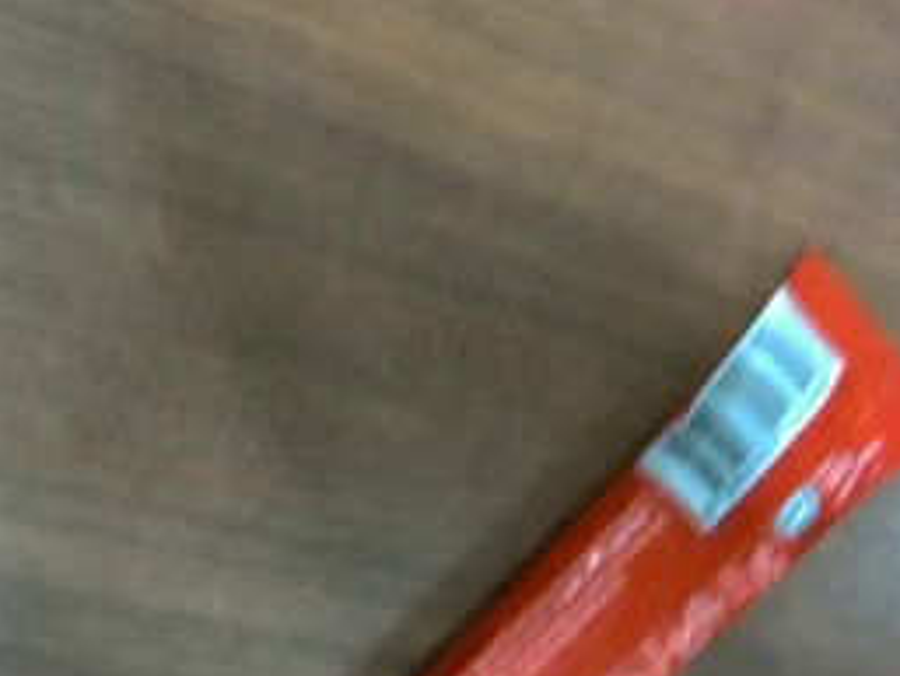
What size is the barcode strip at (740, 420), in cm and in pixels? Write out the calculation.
Actual span: about 3.2 cm
Edge pixels: (679, 496), (814, 331)
Span in pixels = sqrt((814 - 679)^2 + (496 - 331)^2) = 213 px
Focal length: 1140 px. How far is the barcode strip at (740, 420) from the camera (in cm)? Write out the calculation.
Depth = focal length * actual span / span in pixels = 1140 * 3.2 / 213 = 17.1 cm
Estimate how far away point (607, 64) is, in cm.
15.4
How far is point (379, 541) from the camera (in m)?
0.162
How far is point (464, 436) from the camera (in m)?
0.161
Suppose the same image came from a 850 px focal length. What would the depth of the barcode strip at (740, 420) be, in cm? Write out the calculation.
Depth = focal length * actual span / span in pixels = 850 * 3.2 / 213 = 12.8 cm
